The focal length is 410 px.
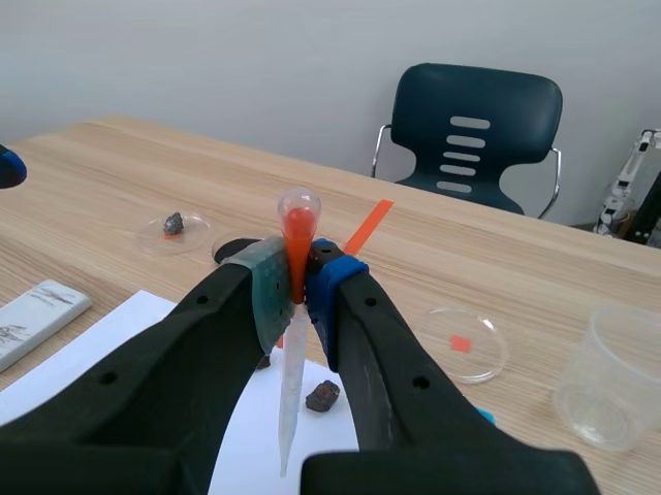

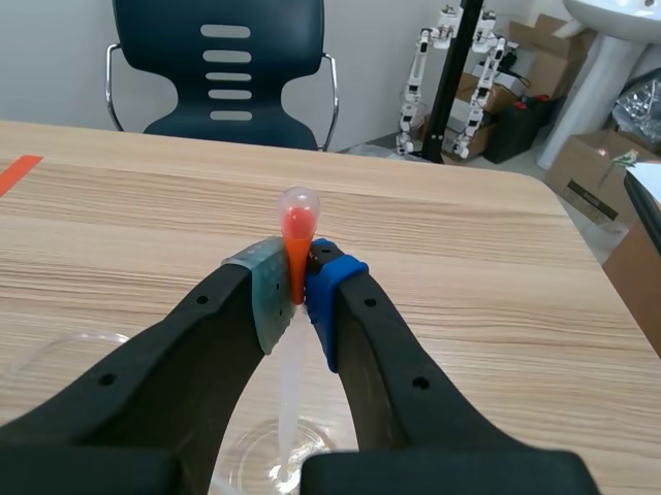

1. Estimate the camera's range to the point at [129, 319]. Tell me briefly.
It's about 0.269 m away.
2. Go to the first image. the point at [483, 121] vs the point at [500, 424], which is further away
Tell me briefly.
The point at [483, 121] is the farther one.
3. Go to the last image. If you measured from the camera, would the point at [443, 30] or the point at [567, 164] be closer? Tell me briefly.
Going with the point at [443, 30].
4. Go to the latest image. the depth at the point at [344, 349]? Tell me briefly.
It's about 0.094 m away.
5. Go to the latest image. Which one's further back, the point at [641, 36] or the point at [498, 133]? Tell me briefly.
The point at [498, 133], I'd say.
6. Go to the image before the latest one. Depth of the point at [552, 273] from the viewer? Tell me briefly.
About 0.504 m.
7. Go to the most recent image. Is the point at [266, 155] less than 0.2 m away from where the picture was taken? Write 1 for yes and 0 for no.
0
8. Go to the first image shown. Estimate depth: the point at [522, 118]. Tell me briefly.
It's roughly 1.086 m from the lens.
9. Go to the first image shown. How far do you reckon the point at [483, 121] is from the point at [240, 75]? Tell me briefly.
Somewhere around 0.709 m.
